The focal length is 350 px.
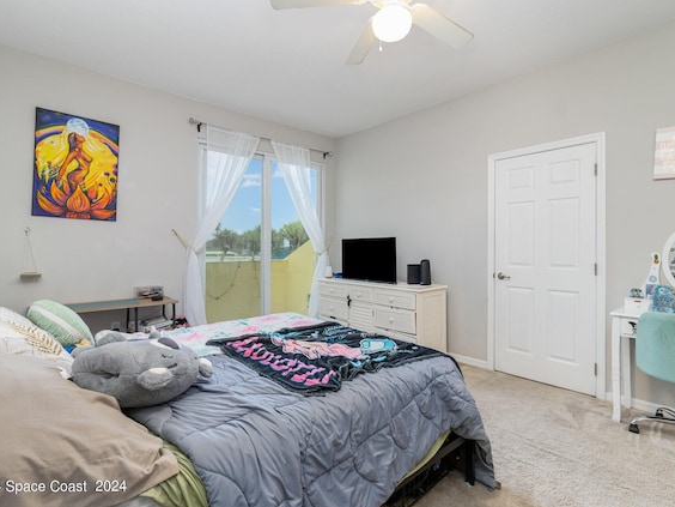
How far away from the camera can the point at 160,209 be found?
3626 millimetres

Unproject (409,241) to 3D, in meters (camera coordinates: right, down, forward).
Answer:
(0.87, -0.14, 4.23)

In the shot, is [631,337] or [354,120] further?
[354,120]

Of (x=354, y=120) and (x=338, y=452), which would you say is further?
(x=354, y=120)

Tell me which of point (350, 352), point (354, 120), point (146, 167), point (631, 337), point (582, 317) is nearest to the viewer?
point (350, 352)

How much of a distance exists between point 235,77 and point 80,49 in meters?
1.20

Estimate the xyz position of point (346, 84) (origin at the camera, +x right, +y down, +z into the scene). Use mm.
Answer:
(88, -1645, 3449)

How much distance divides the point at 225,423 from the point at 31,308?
1697 millimetres

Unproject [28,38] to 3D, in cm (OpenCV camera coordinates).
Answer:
(-237, -164, 273)

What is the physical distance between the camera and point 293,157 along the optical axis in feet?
15.2

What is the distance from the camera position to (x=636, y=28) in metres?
2.57

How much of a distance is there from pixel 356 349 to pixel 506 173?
244 centimetres

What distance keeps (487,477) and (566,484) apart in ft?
1.37

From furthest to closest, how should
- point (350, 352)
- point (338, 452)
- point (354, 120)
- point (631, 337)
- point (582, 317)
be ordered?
point (354, 120) > point (582, 317) > point (631, 337) > point (350, 352) > point (338, 452)

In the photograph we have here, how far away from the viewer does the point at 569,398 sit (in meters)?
2.85

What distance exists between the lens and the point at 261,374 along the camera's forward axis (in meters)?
1.65

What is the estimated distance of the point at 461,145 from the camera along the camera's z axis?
373 cm

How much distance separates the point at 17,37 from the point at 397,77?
10.0ft

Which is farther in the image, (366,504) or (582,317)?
(582,317)

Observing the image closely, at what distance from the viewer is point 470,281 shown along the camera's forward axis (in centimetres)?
367

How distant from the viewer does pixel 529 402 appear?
9.17ft

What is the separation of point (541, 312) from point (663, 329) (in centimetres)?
107

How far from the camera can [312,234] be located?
4.84m
